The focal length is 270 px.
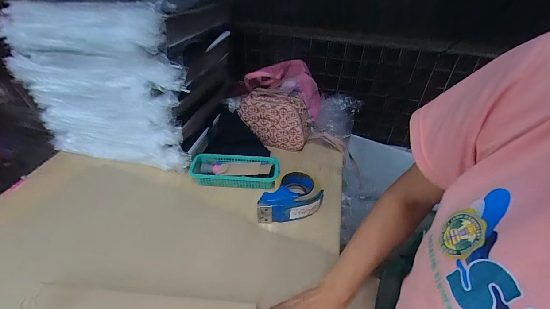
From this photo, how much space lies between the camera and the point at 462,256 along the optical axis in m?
0.200

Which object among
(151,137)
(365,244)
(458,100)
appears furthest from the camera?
(151,137)

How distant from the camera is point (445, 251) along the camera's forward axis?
0.705 ft

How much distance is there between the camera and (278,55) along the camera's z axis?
3.559ft

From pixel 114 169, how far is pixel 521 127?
847mm

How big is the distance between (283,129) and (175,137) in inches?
12.13

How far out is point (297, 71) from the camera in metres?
0.914

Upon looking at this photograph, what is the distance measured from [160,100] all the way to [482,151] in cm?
58.5

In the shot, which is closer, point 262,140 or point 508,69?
point 508,69

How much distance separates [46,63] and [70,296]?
0.511m

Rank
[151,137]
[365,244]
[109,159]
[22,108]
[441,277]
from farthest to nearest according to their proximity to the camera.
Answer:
[22,108]
[109,159]
[151,137]
[365,244]
[441,277]

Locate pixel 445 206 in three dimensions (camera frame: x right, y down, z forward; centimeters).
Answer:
(15.0, 4.6, 23.8)

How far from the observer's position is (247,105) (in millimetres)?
805

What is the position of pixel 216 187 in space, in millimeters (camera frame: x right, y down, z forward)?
(-158, 88, 728)

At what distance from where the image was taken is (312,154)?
0.853 meters

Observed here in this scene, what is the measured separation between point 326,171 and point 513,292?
0.631 meters

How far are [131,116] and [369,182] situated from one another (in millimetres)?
734

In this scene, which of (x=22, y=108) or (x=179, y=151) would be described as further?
(x=22, y=108)

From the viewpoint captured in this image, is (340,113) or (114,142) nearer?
(114,142)

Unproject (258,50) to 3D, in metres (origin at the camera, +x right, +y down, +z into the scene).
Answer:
(-0.063, -0.407, 1.055)

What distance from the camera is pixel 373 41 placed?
0.910 m

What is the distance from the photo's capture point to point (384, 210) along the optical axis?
426 mm

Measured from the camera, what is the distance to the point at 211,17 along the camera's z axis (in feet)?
2.774
